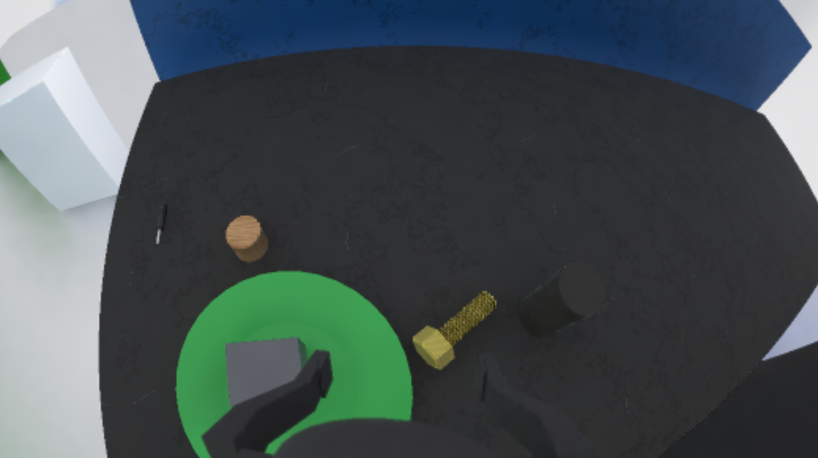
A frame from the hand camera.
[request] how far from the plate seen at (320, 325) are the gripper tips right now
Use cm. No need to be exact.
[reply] 15 cm
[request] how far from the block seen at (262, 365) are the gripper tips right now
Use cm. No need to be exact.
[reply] 13 cm
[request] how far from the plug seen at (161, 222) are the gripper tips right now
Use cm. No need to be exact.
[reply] 31 cm
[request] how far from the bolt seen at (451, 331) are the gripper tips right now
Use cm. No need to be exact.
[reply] 13 cm
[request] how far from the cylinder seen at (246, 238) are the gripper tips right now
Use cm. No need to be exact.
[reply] 20 cm
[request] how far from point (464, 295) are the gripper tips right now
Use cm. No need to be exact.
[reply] 17 cm
